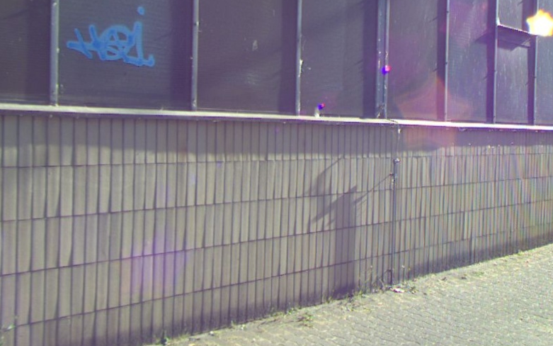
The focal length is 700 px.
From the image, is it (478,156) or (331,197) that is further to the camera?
(478,156)

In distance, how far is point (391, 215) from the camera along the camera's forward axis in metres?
5.83

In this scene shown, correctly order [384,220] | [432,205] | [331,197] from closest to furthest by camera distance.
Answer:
[331,197] < [384,220] < [432,205]

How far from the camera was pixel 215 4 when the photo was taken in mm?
4512

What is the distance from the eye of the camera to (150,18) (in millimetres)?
4174

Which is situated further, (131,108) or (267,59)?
(267,59)

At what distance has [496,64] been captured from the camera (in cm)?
726

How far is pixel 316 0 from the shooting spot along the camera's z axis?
5.16 meters

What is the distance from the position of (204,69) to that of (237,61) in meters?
0.25

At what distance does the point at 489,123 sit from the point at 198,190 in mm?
3760

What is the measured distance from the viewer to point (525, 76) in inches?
312

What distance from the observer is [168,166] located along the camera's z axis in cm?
415

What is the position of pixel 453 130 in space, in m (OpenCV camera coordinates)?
(1.61, -0.38, 6.51)

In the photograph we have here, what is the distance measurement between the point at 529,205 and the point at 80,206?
5.51m

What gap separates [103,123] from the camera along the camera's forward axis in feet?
12.5

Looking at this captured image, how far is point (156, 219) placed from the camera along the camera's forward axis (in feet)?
13.4

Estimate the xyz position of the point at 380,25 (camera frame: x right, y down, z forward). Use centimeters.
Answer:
(85, -117, 577)

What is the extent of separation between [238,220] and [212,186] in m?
0.32

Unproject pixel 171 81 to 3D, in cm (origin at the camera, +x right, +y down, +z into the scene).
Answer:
(-65, -54, 428)

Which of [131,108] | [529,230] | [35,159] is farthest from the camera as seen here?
[529,230]

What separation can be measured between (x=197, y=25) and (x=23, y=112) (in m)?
1.34

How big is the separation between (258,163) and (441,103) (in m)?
2.50

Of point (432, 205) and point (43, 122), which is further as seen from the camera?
point (432, 205)
